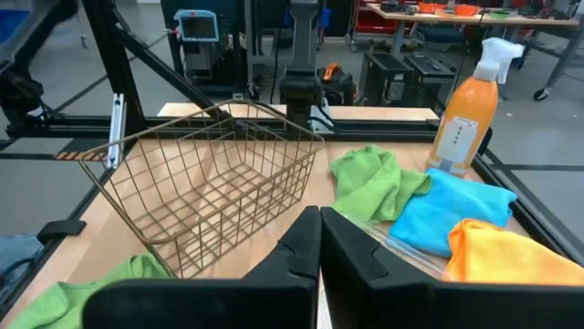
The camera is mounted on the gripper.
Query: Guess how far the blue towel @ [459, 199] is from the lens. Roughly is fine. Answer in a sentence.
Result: From the viewpoint of this photo, the blue towel @ [459, 199] is 46 cm away.
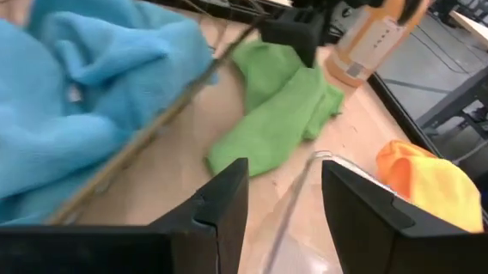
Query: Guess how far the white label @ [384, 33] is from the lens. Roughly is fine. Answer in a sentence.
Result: From the viewpoint of this photo, the white label @ [384, 33] is 42 cm away.
